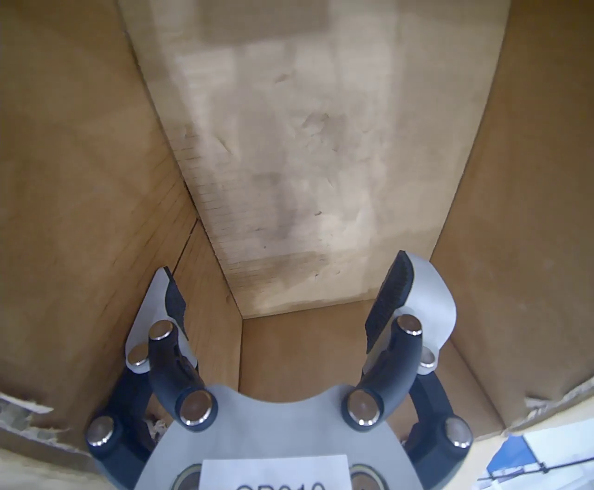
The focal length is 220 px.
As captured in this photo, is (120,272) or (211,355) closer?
(120,272)

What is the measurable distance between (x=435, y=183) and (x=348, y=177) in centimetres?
8.0

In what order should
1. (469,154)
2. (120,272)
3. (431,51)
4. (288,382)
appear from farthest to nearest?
(288,382)
(469,154)
(431,51)
(120,272)

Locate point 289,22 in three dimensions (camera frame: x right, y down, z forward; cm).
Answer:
(0.2, -12.9, 11.3)

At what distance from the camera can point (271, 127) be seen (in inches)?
5.80

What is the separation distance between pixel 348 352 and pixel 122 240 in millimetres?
222

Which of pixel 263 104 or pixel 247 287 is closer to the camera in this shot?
pixel 263 104

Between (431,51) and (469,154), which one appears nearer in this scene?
(431,51)

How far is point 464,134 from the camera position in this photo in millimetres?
161

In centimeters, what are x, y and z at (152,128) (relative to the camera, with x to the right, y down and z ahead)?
(-8.0, -7.6, 12.9)

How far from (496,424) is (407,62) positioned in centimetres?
28.0

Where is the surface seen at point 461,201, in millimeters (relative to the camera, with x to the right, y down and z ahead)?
(152, -47, 187)

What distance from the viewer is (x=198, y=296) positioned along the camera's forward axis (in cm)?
16.6

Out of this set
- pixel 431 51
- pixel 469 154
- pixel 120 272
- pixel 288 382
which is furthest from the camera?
pixel 288 382

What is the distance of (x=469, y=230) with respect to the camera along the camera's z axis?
7.27 inches

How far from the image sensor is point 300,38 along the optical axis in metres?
0.12

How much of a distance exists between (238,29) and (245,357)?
0.27 m

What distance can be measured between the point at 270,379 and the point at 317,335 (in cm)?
6.5

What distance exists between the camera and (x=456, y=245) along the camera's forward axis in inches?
7.99

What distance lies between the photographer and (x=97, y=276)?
0.279 ft

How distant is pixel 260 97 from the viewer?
0.14m

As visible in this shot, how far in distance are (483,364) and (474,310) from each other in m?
0.05

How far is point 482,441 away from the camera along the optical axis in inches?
6.77
